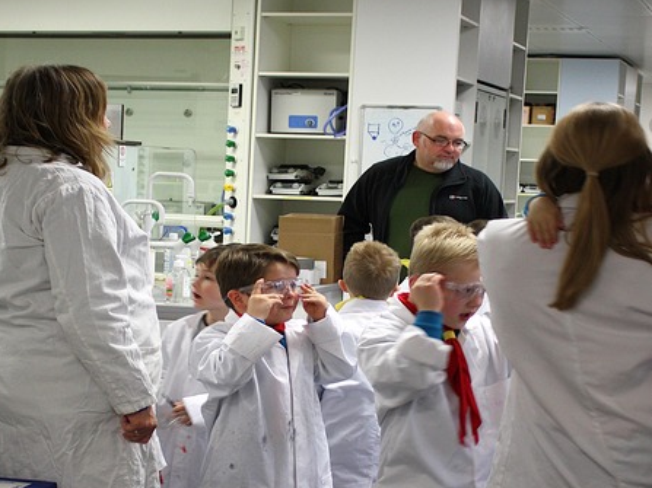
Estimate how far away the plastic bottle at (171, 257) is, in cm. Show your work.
Edge pixels: (177, 237), (164, 272)
Actual size ≈ 15.3 cm
Size in the image = √((177 - 164)² + (272 - 237)²) = 37 px
Focal length ≈ 1060 px
Depth = focal length · actual size / size in the image = 1060 · 15.3 / 37 = 438.3 cm
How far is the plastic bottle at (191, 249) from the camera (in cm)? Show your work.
Edge pixels: (190, 232), (190, 264)
Actual size ≈ 13.5 cm
Size in the image = 264 - 232 = 32 px
Depth = focal length · actual size / size in the image = 1060 · 13.5 / 32 = 447.2 cm
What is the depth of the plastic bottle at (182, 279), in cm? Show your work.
Edge pixels: (183, 254), (181, 303)
Actual size ≈ 18.9 cm
Size in the image = √((183 - 181)² + (303 - 254)²) = 49 px
Depth = focal length · actual size / size in the image = 1060 · 18.9 / 49 = 408.9 cm
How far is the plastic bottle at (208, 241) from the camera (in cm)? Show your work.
Edge pixels: (203, 228), (203, 253)
Actual size ≈ 10.2 cm
Size in the image = 253 - 228 = 25 px
Depth = focal length · actual size / size in the image = 1060 · 10.2 / 25 = 432.5 cm
